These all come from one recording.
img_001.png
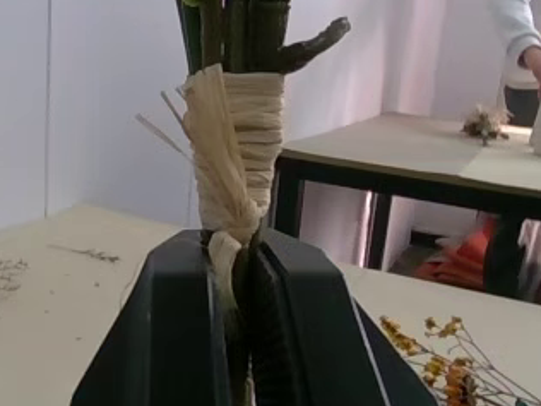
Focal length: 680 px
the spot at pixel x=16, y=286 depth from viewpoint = 629 mm
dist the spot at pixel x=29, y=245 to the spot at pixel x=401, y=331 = 416 mm
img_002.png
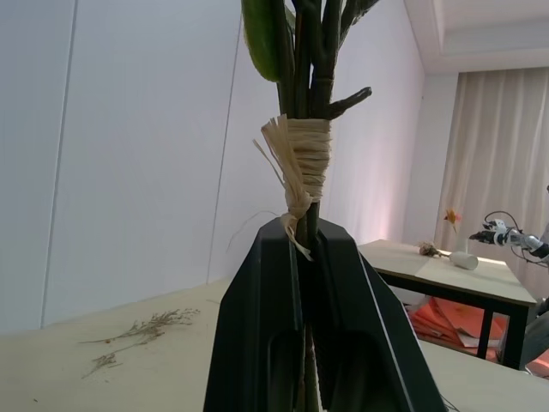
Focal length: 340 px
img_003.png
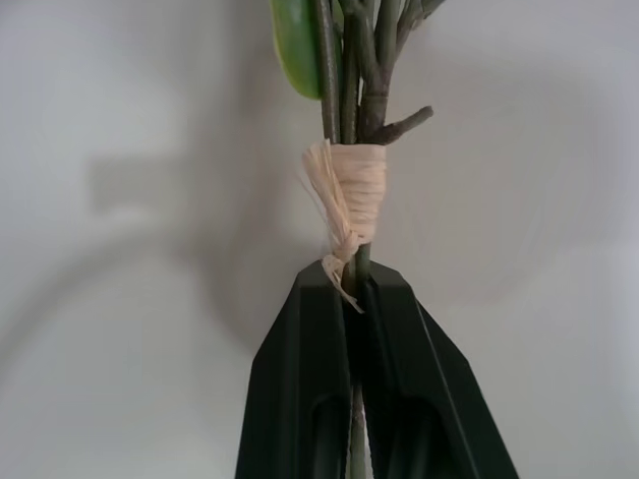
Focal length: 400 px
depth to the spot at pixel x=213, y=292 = 110 mm
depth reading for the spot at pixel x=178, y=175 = 106 mm
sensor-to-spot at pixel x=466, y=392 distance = 63 mm
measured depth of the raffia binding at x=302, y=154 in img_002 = 83 mm
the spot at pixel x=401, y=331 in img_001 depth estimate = 611 mm
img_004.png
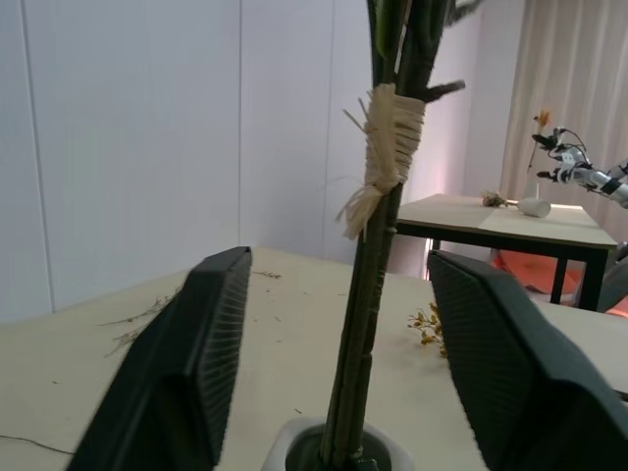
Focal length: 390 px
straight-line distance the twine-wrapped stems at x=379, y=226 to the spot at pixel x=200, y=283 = 44 mm
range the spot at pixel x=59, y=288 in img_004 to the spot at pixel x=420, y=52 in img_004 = 548 mm
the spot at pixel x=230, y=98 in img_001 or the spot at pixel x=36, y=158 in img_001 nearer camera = the spot at pixel x=230, y=98 in img_001
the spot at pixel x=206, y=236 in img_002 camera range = 766 mm
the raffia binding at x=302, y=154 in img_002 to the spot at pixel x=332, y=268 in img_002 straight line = 29 mm
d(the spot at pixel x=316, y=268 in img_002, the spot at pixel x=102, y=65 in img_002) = 539 mm
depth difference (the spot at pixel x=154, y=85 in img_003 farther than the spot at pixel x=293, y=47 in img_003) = 25 mm
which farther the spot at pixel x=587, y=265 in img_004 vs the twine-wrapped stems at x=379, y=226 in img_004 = the spot at pixel x=587, y=265 in img_004
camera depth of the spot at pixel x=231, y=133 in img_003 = 104 mm
